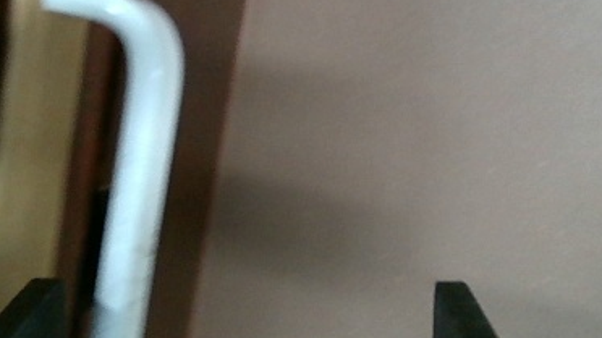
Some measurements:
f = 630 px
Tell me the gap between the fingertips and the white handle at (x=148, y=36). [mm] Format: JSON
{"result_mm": 78}
